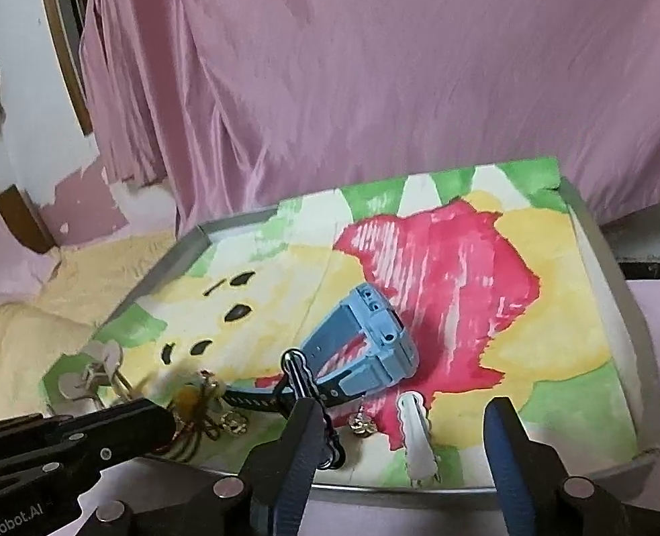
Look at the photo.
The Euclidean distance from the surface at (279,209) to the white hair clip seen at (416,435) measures 0.26 metres.
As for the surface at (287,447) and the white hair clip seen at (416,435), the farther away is the white hair clip seen at (416,435).
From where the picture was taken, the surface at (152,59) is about 0.93 metres away.
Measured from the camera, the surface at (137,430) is 0.15 metres away.
